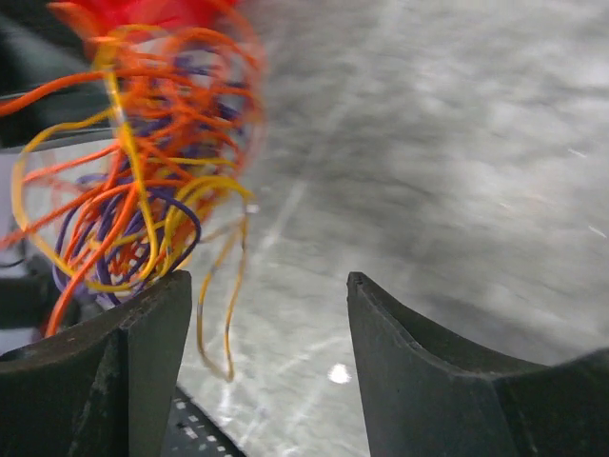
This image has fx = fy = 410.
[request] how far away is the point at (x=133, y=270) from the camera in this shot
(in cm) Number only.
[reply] 14.7
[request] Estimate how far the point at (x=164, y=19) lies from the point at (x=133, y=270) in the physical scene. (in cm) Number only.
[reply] 20.7
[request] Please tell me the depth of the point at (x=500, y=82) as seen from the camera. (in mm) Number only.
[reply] 154
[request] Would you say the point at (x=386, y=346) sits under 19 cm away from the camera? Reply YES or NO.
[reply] YES.
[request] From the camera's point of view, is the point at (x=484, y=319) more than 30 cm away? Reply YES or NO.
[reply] NO.
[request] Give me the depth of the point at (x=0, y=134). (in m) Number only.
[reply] 0.178
